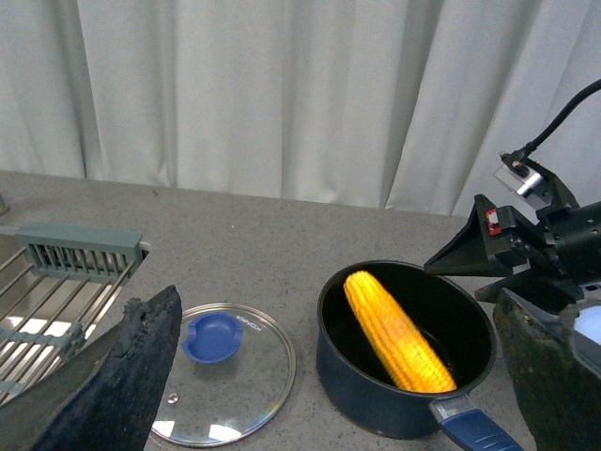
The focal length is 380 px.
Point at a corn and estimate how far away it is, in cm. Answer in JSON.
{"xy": [406, 354], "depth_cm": 34.5}
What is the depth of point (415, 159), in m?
0.633
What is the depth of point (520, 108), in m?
0.569
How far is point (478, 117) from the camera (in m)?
0.609
